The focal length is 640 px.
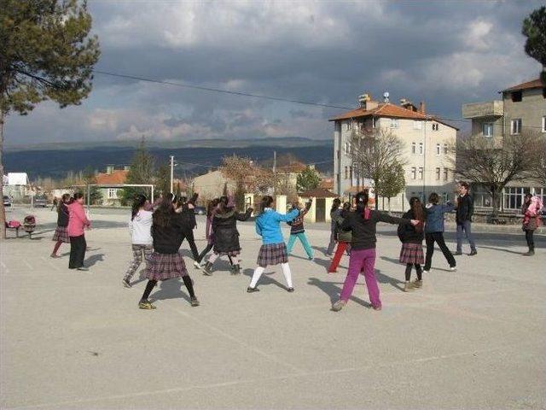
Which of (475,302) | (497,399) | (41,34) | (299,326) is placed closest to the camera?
(497,399)

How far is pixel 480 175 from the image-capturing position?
49.3 metres

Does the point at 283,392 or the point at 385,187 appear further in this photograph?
the point at 385,187

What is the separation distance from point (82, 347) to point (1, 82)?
17.3 m

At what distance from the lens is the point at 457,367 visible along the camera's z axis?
19.7 feet

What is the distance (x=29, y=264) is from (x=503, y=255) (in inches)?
471

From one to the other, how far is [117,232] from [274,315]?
20.5 m

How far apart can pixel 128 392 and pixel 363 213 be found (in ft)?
15.0

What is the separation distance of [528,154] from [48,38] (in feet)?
121

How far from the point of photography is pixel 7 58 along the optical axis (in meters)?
20.4

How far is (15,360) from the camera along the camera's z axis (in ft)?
20.3

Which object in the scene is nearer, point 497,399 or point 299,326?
point 497,399

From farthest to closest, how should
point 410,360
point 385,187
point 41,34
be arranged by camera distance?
point 385,187 > point 41,34 > point 410,360

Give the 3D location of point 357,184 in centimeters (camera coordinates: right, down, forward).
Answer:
(847, -200, 6372)

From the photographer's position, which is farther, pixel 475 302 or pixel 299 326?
pixel 475 302

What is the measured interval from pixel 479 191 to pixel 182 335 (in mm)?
56531

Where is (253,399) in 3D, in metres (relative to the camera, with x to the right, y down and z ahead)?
(-0.15, 1.54, 5.06)

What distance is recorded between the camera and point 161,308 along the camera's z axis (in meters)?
9.05

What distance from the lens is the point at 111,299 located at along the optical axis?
9828mm

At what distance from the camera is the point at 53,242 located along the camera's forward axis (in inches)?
853

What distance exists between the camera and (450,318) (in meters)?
8.42

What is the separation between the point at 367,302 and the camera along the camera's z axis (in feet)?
31.2

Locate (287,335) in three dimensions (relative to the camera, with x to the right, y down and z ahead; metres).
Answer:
(0.17, 1.50, 7.35)
